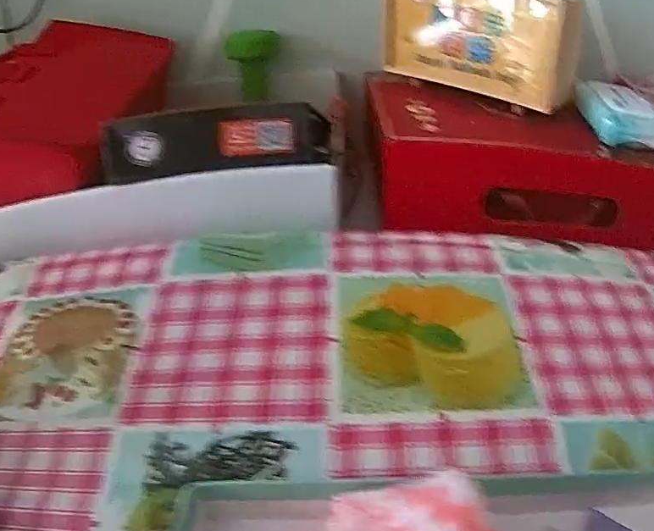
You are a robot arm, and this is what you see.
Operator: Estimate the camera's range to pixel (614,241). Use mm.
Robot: approx. 476 millimetres
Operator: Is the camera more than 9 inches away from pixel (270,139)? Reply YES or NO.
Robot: YES
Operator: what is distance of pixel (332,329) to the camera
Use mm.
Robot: approx. 321 millimetres
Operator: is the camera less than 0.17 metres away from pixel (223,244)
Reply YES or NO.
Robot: NO
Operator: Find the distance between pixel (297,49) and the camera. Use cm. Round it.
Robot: approx. 66 centimetres
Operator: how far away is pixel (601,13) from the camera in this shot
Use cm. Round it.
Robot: approx. 58 centimetres
